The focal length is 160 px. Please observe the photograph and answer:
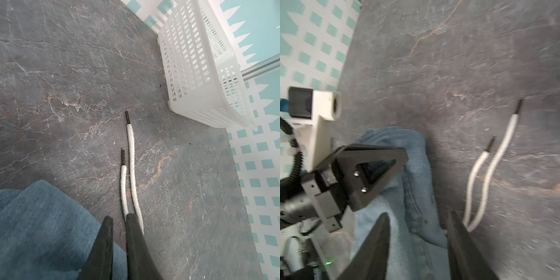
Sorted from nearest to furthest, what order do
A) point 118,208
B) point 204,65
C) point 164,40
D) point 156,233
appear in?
1. point 118,208
2. point 156,233
3. point 204,65
4. point 164,40

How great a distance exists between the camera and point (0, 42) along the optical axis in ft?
0.445

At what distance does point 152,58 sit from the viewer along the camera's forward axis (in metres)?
0.335

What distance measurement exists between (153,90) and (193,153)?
16.4cm

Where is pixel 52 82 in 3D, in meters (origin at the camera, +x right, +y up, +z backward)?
(-0.102, 0.062, -0.168)

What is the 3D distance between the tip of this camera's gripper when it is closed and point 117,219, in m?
0.133

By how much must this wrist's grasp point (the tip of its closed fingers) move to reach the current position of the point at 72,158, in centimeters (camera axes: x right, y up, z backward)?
(-6.7, 2.8, -8.2)

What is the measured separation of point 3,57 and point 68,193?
0.150 meters

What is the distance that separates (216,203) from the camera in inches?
16.74

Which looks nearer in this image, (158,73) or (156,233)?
(156,233)

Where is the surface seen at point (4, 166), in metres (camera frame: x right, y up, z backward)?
(-0.129, -0.023, -0.133)

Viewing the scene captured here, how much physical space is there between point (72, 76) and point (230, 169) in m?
0.504

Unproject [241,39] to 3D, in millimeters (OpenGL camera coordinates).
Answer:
(337, 320, -579)

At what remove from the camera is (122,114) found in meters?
0.242

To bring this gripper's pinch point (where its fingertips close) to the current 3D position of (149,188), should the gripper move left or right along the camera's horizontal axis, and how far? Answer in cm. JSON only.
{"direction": "right", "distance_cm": 2.7}

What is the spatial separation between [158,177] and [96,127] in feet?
0.464

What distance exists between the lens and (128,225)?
8.5 centimetres

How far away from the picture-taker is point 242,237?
1.684 ft

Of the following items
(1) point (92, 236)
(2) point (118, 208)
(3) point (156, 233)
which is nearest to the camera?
(1) point (92, 236)

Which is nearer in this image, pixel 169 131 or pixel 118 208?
pixel 118 208

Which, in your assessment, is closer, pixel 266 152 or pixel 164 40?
pixel 164 40

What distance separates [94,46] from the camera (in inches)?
8.70

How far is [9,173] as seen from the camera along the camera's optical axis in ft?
0.443

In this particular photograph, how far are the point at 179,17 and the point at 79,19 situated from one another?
25.1 cm

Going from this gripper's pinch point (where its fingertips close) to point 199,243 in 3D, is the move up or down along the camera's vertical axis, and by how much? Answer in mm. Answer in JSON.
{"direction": "down", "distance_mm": 152}

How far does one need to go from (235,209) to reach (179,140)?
31.0cm

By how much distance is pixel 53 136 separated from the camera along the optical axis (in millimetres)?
164
